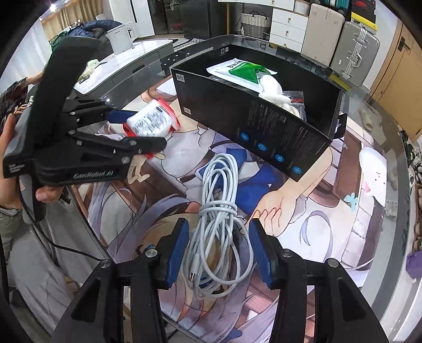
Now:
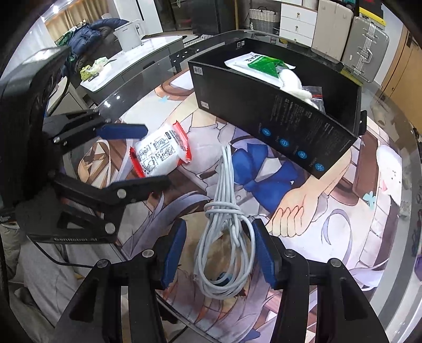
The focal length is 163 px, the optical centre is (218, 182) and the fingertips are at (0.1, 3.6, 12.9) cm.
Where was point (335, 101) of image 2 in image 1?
[315, 105]
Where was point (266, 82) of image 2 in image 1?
[246, 88]
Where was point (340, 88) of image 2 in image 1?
[319, 93]
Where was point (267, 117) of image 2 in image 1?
[244, 122]
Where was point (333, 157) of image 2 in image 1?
[309, 160]
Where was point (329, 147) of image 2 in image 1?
[305, 150]
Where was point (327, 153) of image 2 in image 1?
[304, 156]
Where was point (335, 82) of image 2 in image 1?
[314, 87]
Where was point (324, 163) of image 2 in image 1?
[301, 166]
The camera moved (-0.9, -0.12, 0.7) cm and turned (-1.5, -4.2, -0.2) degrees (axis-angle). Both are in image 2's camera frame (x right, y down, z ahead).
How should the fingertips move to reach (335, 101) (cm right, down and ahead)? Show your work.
Same point in image 1: (315, 105)
Lens distortion: too large to triangulate
Estimated depth ≈ 15.8 cm
Right of the camera ≈ 15.9 cm
Down from the camera ≈ -11.1 cm
From the fingertips = (right, down, depth) - fingertips = (15.9, -11.1, 15.8) - (0.1, 3.6, 12.9) = (15.8, -14.7, 2.9) cm
Would closing now pinch that exact spot? no
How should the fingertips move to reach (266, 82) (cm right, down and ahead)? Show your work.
Same point in image 1: (246, 88)
Lens distortion: too large to triangulate
Estimated depth ≈ 14.5 cm
Right of the camera ≈ 5.2 cm
Down from the camera ≈ -10.8 cm
From the fingertips = (right, down, depth) - fingertips = (5.2, -10.8, 14.5) - (0.1, 3.6, 12.9) = (5.1, -14.4, 1.6) cm
Would closing now pinch that exact spot? no
